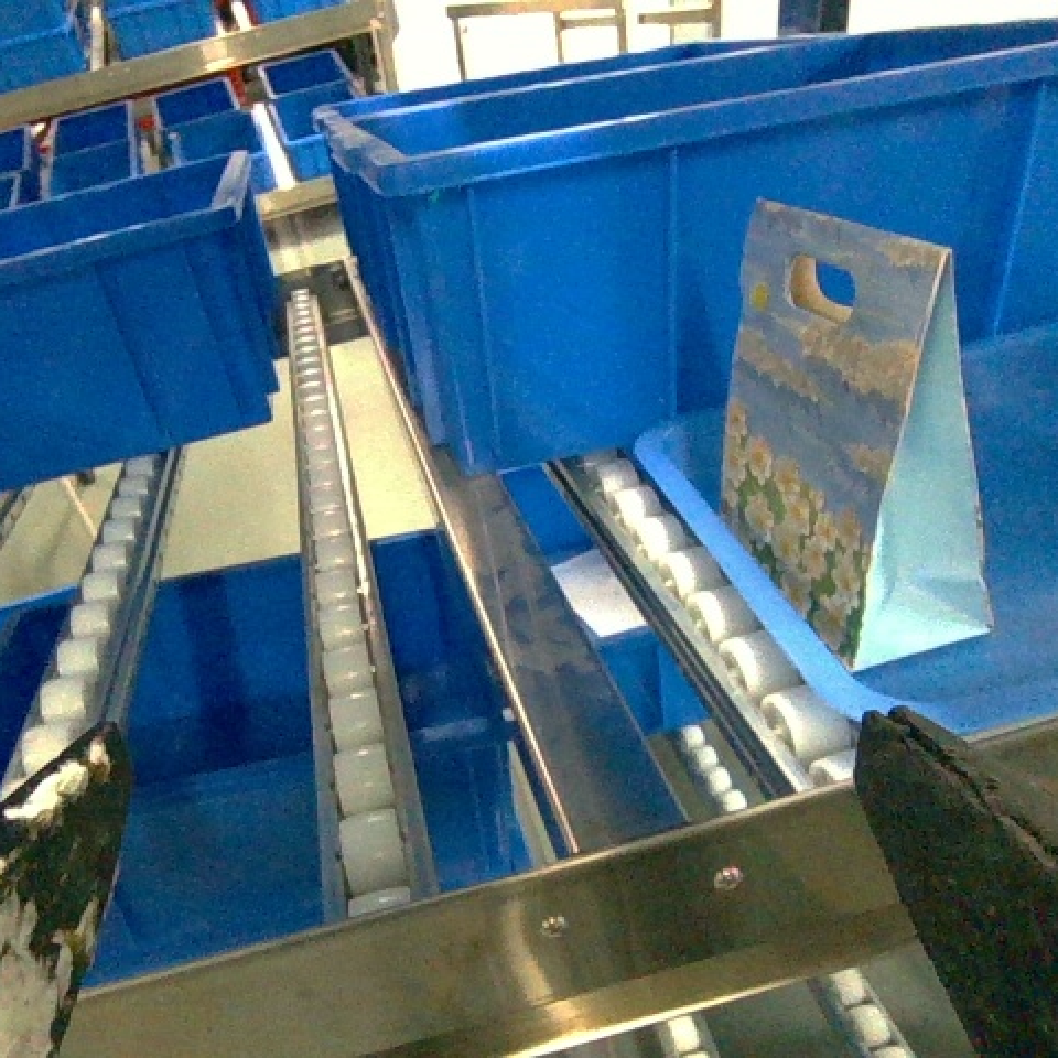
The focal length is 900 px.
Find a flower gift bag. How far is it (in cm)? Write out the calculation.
Pixel: (851, 497)
Edges: (821, 215), (867, 667)
Size in the image = sqrt((867 - 821)^2 + (667 - 215)^2) = 454 px
Actual size ≈ 16.7 cm
Distance from the camera = focal length * actual size / size in the image = 900 * 16.7 / 454 = 33.1 cm
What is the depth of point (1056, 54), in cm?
42.6
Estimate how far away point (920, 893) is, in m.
0.09
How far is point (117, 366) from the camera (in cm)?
66.6
